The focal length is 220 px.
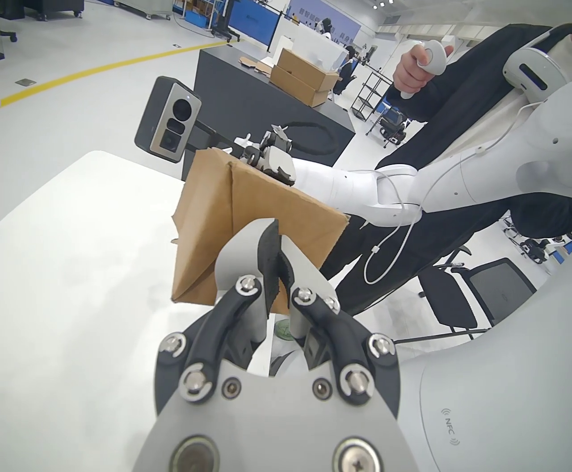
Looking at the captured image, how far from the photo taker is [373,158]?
12.211 ft

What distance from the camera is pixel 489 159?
280 mm

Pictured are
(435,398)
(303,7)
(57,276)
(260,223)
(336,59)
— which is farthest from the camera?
(303,7)

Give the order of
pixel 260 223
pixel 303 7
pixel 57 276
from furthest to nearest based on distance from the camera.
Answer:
pixel 303 7 → pixel 57 276 → pixel 260 223

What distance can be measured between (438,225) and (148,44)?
4.289 m

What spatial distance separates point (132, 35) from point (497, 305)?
514.9 cm

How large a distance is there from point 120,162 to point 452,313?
1.799 metres

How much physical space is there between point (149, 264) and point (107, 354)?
0.579 ft

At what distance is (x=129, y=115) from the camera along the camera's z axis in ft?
5.755

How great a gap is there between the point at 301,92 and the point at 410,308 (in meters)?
1.792

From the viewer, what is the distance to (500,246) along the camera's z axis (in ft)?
11.318

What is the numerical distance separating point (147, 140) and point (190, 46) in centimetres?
475.3

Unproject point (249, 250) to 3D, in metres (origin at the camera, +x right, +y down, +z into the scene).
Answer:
(-0.013, 0.006, 0.098)

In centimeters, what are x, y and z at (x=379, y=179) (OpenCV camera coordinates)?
(18.3, -10.7, 38.6)

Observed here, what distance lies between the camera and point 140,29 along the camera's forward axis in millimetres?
3127

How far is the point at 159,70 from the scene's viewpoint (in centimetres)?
248.9

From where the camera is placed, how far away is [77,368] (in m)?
0.303

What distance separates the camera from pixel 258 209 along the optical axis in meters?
0.126

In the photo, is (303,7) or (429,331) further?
(303,7)

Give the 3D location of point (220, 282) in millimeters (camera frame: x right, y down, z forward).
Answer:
(-27, 20, 97)

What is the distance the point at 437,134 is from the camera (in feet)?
1.688

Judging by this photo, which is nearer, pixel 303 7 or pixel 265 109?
pixel 265 109

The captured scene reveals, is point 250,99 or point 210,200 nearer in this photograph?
point 210,200
